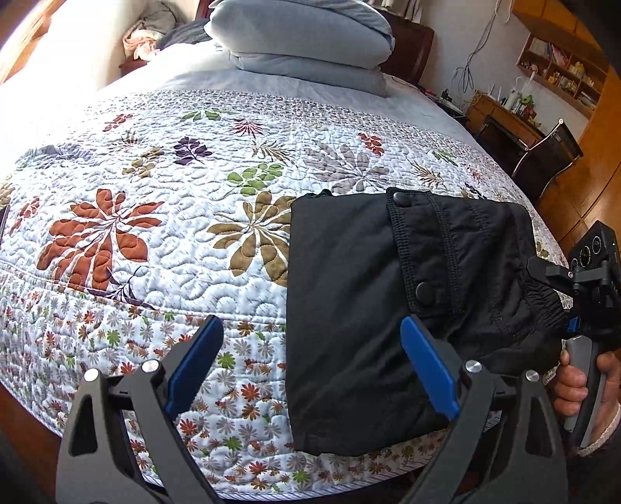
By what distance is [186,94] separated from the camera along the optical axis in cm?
47.6

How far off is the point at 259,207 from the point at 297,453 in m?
0.253

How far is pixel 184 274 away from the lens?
19.3 cm

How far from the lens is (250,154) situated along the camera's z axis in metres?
0.344

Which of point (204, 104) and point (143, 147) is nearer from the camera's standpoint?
point (143, 147)

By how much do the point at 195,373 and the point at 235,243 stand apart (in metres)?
0.165

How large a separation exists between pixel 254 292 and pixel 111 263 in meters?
0.149

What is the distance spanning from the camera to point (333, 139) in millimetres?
456

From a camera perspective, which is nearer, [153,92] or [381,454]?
[381,454]

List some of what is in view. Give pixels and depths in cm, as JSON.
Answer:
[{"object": "floral quilt", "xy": [155, 232], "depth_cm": 21.0}]

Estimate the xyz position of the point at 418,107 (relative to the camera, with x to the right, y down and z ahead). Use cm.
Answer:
(48.7, -67.8, 86.4)

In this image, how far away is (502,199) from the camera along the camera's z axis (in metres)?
0.493

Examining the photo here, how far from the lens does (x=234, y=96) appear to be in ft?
1.671

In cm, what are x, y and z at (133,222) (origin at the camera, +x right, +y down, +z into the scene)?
(-19.6, -3.6, 20.7)

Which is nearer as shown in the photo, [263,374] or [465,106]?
[263,374]

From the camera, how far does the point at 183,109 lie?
0.412 m

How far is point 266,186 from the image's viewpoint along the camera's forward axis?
0.987 feet

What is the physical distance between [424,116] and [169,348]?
1.055m
